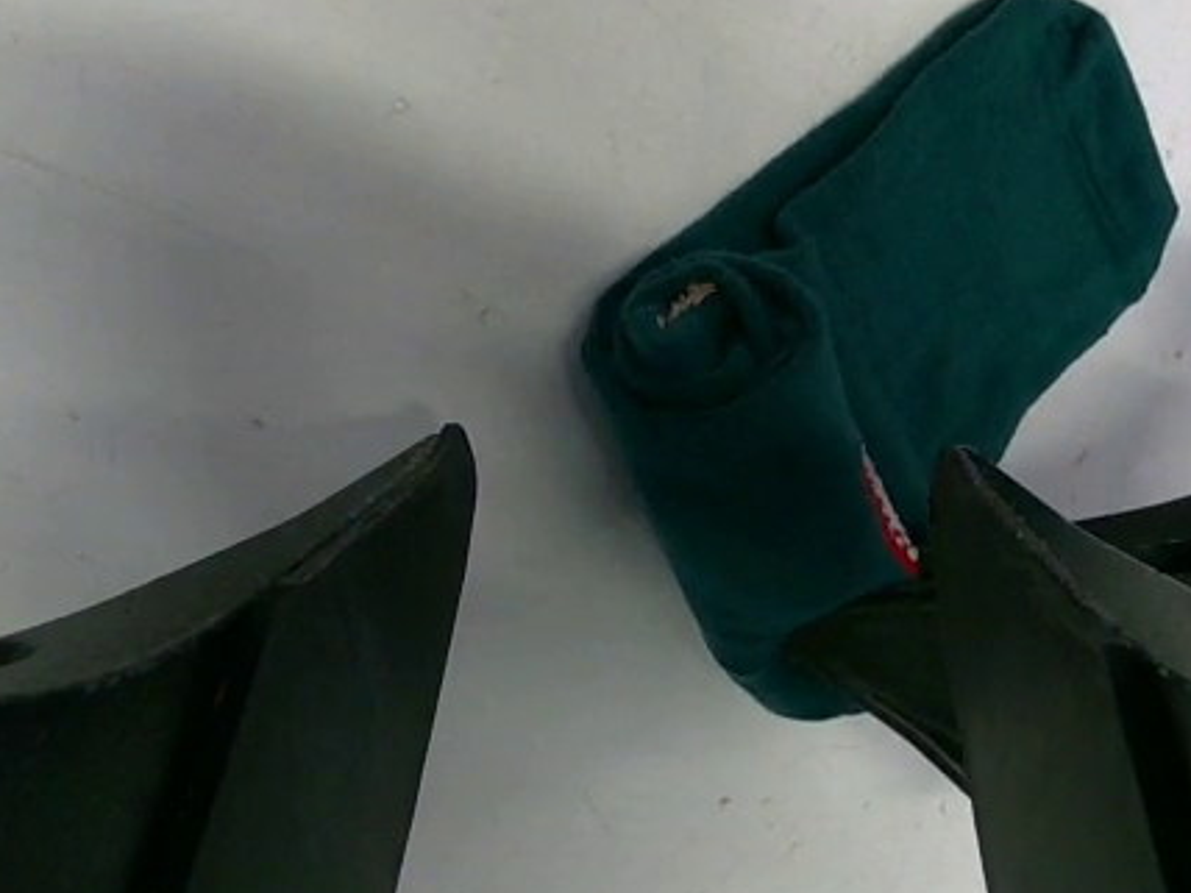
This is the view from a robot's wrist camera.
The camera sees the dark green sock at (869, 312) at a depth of 20.8 cm.
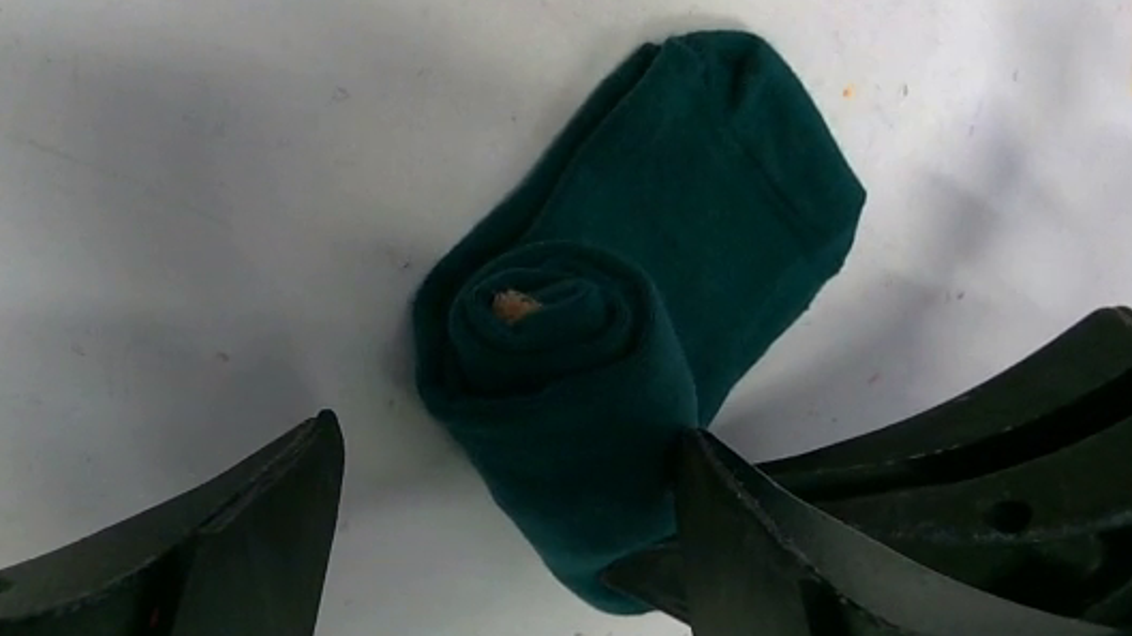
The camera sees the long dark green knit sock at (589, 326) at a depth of 15.3 cm.
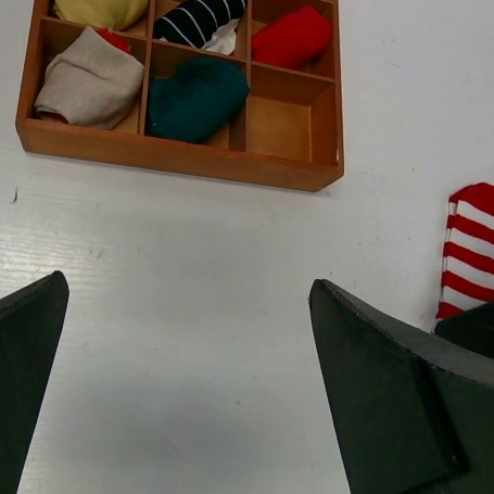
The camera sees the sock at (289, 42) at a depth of 37.6 cm.
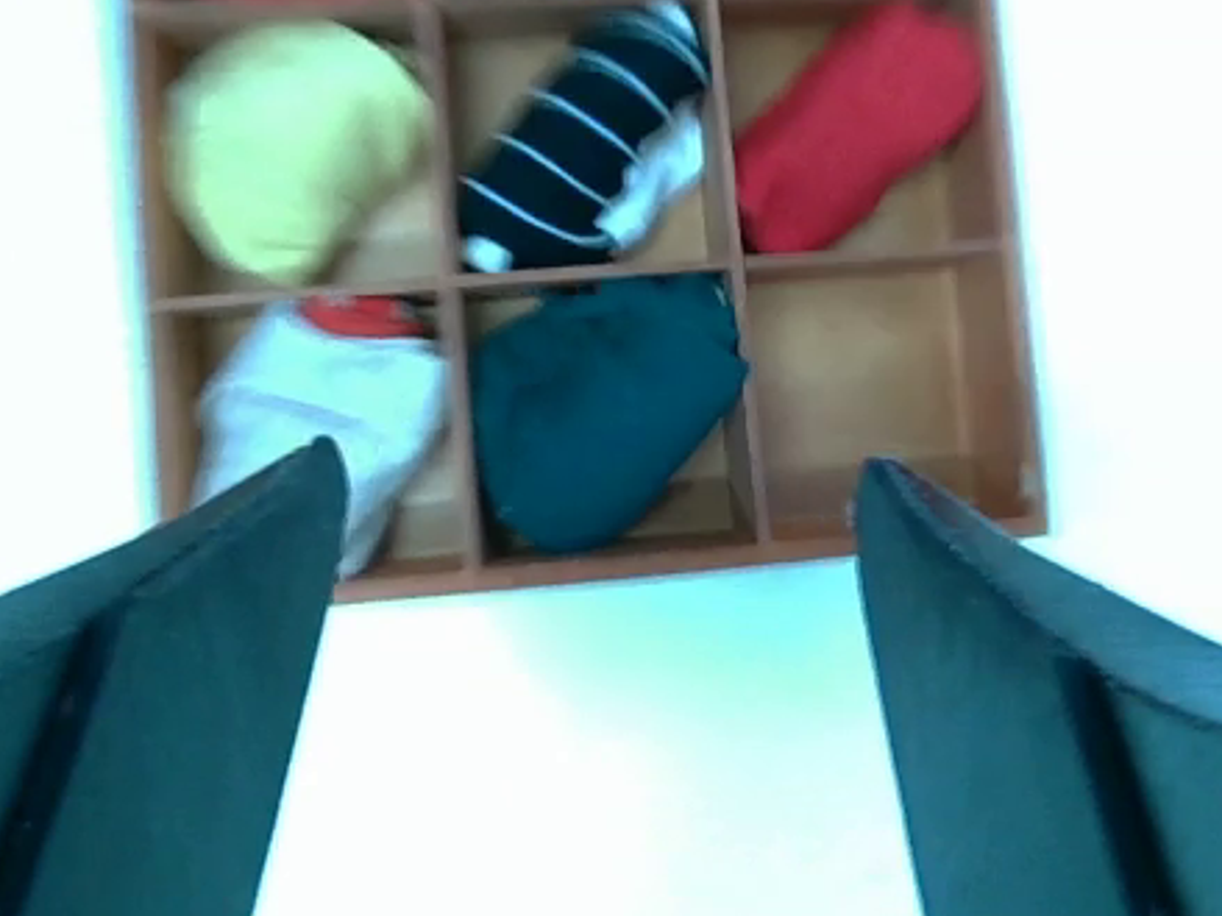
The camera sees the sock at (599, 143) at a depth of 32.1 cm.
